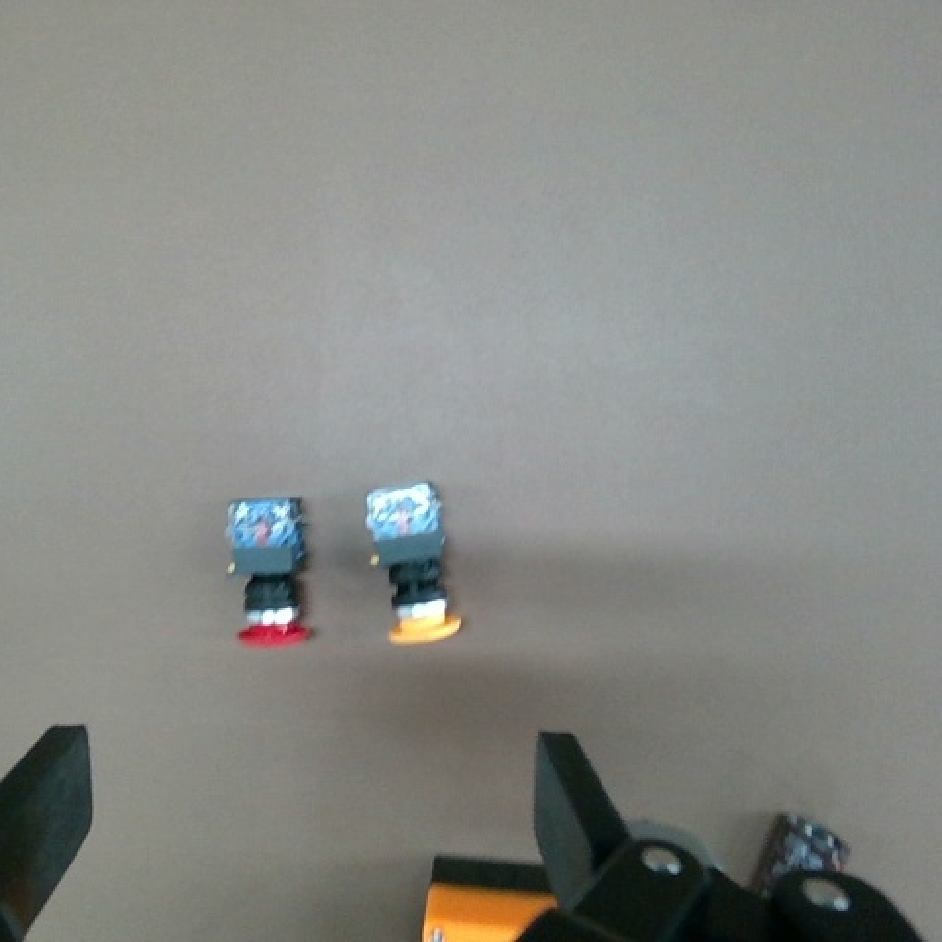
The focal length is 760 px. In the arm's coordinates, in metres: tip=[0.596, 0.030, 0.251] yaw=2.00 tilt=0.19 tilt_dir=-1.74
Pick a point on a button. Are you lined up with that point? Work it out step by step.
Button: at (269, 570)
Going straight down, the gripper lands at: (416, 586)
Gap right in the picture: about -0.076 m
Gap up in the picture: about 0.009 m
Picture right, in the arm's axes = (cos(yaw), sin(yaw)) = (cos(2.00), sin(2.00)) = (-0.416, 0.909)
Picture up, in the arm's axes = (-sin(yaw), cos(yaw)) = (-0.909, -0.416)
Move = gap right * picture right + gap up * picture up = -0.076 * (-0.416, 0.909) + 0.009 * (-0.909, -0.416) = (0.023, -0.073) m
Goal = tip + move = (0.596, 0.030) + (0.023, -0.073) = (0.619, -0.043) m
Length of the move = sqrt(0.023^2 + (-0.073)^2) = 0.077 m
Lined up (within 0.02 m)? 0.077 >= 0.02, so no
